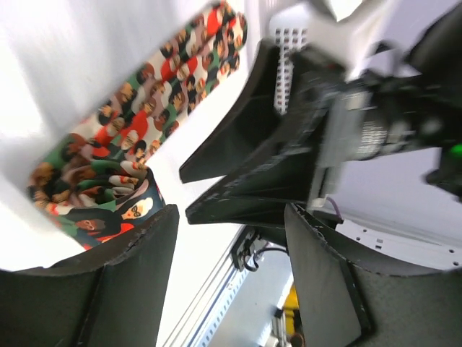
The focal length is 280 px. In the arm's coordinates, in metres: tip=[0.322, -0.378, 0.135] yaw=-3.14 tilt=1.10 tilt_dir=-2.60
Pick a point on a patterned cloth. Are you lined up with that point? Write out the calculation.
Patterned cloth: at (95, 187)
Spot straight below the gripper: (100, 168)
Error right in the picture ≈ -0.009 m
Error up in the picture ≈ -0.009 m
Picture right, in the arm's axes = (cos(yaw), sin(yaw)) = (cos(-3.14), sin(-3.14)) = (-1.000, -0.002)
Picture up, in the arm's axes = (-sin(yaw), cos(yaw)) = (0.002, -1.000)
Move = error right × picture right + error up × picture up = -0.009 × (-1.000, -0.002) + (-0.009) × (0.002, -1.000) = (0.009, 0.009) m
Goal = tip + move = (0.322, -0.378) + (0.009, 0.009) = (0.331, -0.369) m
Distance to move = √(0.009² + 0.009²) = 0.013 m
Lined up (within 0.02 m)? 0.013 < 0.02, so yes
